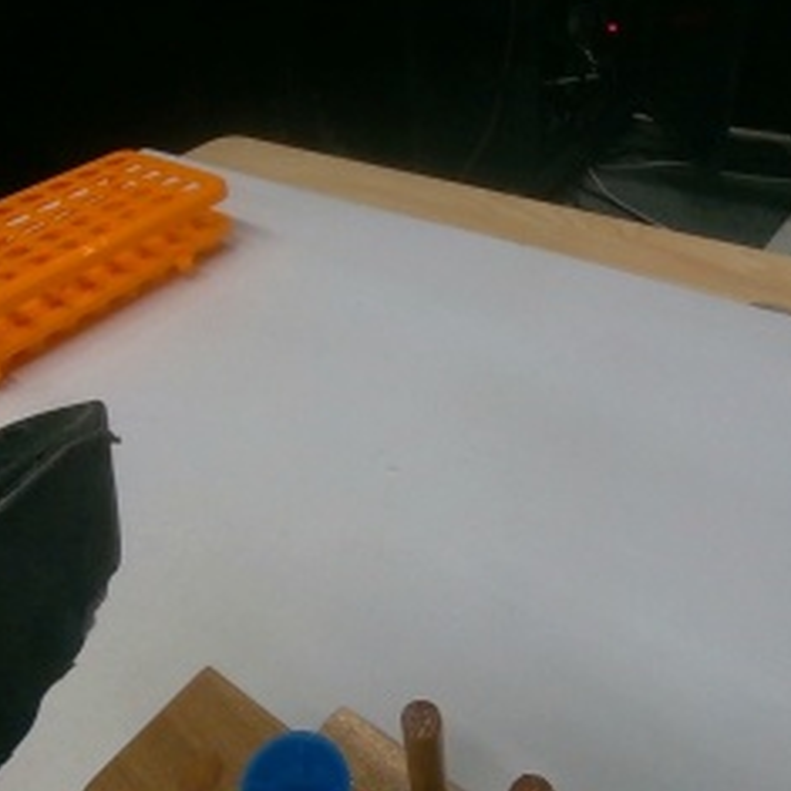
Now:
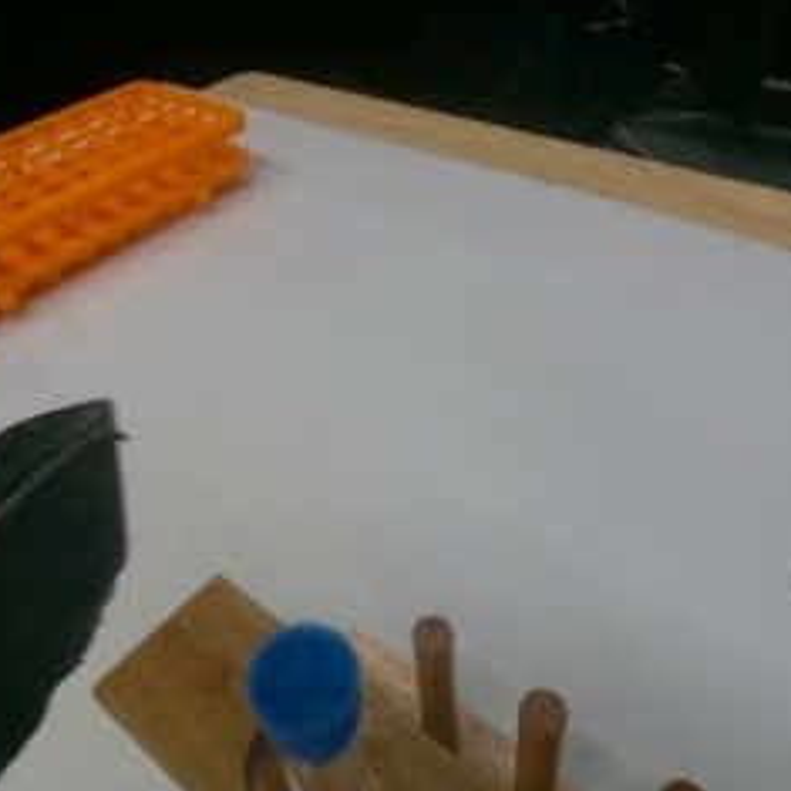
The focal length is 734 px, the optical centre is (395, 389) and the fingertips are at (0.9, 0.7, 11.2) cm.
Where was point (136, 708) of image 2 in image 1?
out of view
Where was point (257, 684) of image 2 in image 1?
[249, 790]
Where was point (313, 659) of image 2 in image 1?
[304, 765]
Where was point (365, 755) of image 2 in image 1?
out of view
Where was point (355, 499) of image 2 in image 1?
[341, 571]
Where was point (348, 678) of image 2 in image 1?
[338, 780]
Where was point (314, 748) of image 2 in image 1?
out of view
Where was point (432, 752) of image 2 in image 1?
out of view
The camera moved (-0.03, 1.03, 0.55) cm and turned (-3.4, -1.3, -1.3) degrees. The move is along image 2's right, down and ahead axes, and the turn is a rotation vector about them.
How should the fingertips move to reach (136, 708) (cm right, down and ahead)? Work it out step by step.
Same point in image 1: out of view, so can't triangulate
Depth ≈ 14.4 cm
Right of the camera = (x - centre x) * depth / focal length = (136 - 395) * 14.4 / 734 = -5.1 cm
Down from the camera = (y - centre y) * depth / focal length = (708 - 389) * 14.4 / 734 = 6.3 cm
Offset = (right, down, depth) - fingertips = (-5.1, 6.3, 14.4) - (0.9, 0.7, 11.2) = (-6.0, 5.6, 3.2) cm
Is that point where the fingertips would close? no
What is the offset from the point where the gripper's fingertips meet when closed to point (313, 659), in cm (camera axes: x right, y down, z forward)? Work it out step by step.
Same point in image 1: (304, 765)
Lens distortion: small
Without the rotation = (304, 765) rotated by (3.4, 1.3, 1.3) degrees = (315, 709)
Disparity in y = 709 - 659 = 50 px
Pixels from centre = 709 - 389 = 320 px
Depth = (focal length * move down - pixels from centre * move ahead) / disparity = (734 * 1.03 - 320 * 0.55) / 50 = (756.02 - 176) / 50 = 580.02 / 50 = 11.6 cm
Right of the camera = (x - centre x) * depth / focal length = (313 - 395) * 11.6 / 734 = -1.3 cm
Down from the camera = (y - centre y) * depth / focal length = (659 - 389) * 11.6 / 734 = 4.3 cm
Offset = (right, down, depth) - fingertips = (-1.3, 4.3, 11.6) - (0.9, 0.7, 11.2) = (-2.2, 3.6, 0.4) cm
Is that point where the fingertips would close? no
